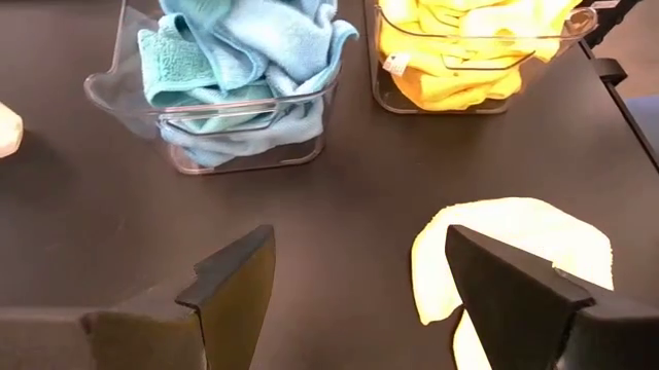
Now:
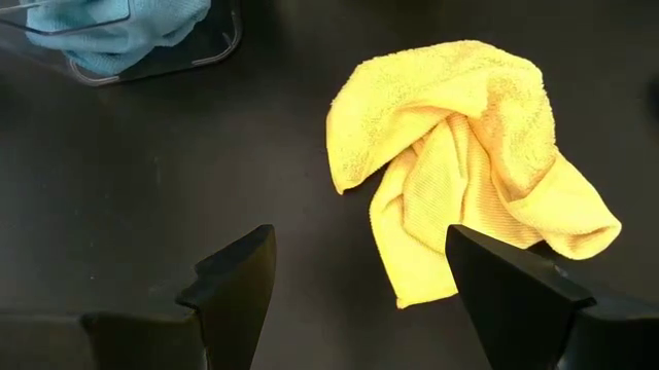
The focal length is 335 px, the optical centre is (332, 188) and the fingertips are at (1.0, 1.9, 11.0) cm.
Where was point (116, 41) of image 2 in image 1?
[238, 145]
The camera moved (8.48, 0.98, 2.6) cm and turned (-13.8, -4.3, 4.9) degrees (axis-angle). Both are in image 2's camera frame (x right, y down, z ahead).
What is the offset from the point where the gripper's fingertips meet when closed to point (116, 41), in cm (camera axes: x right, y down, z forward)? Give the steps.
In image 1: (238, 145)
Lens distortion: small
Without the rotation = (238, 145) rotated by (13.8, 4.3, -4.9) degrees = (253, 68)
Disparity in x = 253 − 116 = 137 px
Pixels from centre = 253 − 332 = -79 px
Depth = (focal length × move right − pixels from centre × move ahead) / disparity = (335 × 8.48 − (-79) × 2.6) / 137 = (2840.8 − (-205.4)) / 137 = 3046.2 / 137 = 22.2 cm
Right of the camera ≈ -14.5 cm
Down from the camera ≈ -9.9 cm
Offset = (right, down, depth) − fingertips = (-14.5, -9.9, 22.2) − (1.0, 1.9, 11.0) = (-15.5, -11.8, 11.2) cm
If I closed now, would that point be between the fingertips? no
